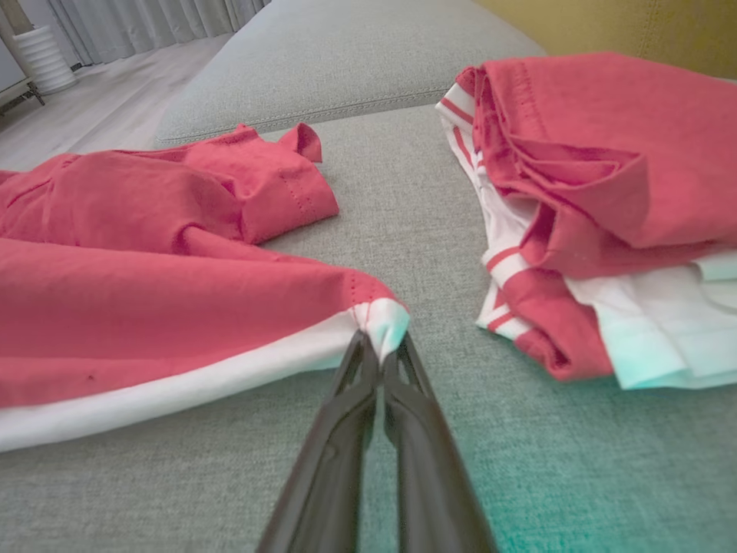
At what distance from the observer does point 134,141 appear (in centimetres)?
154.0

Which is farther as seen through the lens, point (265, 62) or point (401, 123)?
point (265, 62)

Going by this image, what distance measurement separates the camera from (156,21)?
9.914 ft

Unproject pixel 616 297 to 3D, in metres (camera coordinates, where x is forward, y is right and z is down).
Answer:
(0.108, 0.072, 0.006)

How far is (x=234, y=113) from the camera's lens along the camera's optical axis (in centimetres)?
48.0

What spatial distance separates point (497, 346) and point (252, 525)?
89mm

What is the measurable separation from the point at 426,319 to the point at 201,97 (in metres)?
0.51

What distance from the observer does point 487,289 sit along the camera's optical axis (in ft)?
0.46

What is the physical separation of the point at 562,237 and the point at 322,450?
91mm

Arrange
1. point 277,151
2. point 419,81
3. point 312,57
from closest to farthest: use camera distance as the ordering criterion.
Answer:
point 277,151, point 419,81, point 312,57

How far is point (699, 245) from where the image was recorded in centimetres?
11.7

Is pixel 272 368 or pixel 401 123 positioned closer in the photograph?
pixel 272 368

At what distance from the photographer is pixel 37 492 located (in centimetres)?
10.7

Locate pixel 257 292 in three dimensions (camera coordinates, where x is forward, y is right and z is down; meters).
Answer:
(0.115, -0.034, 0.005)

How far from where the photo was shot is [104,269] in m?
0.12

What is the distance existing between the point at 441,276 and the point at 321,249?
55 mm

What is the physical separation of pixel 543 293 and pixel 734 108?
4.83 inches

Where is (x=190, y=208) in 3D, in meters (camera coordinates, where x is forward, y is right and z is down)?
(0.153, -0.071, -0.027)

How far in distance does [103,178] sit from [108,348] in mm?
68

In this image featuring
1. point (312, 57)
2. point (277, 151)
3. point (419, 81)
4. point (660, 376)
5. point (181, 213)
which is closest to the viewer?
point (660, 376)

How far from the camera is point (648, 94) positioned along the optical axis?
15.6 centimetres

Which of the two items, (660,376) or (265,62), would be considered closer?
(660,376)

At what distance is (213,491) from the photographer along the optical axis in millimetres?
101
